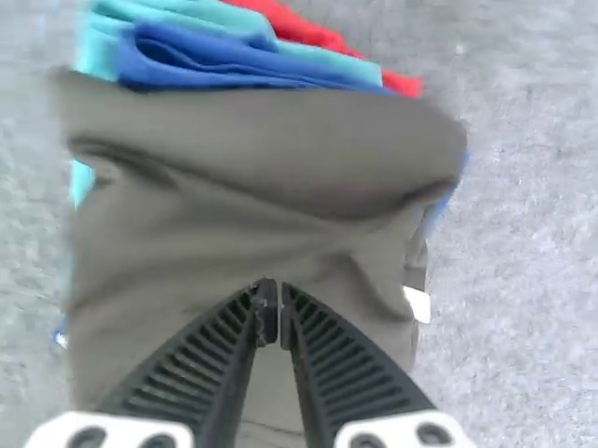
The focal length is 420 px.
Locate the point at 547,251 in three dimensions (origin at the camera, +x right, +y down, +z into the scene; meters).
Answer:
(0.162, 0.020, 0.275)

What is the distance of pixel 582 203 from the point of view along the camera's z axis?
0.27 m

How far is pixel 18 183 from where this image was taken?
20.4 cm

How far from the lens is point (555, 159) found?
0.26m

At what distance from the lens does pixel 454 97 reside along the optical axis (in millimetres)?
240

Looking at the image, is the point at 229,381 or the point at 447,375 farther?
the point at 447,375

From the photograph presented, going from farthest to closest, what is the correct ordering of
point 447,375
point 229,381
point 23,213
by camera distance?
point 447,375, point 23,213, point 229,381

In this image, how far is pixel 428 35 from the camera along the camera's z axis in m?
0.23

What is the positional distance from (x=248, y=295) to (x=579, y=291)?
26.2 cm

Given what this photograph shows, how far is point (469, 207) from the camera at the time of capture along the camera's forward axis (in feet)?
0.85

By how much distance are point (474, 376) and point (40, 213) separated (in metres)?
0.28

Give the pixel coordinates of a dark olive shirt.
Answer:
(251, 187)

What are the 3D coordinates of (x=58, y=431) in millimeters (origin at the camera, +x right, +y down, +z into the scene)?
(-40, 36, 72)

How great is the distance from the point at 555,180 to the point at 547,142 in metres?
0.03

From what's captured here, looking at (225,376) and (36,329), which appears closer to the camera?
(225,376)

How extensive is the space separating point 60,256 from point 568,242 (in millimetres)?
302

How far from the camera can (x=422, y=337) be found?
0.28 metres

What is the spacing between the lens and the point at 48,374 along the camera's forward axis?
22.6 centimetres
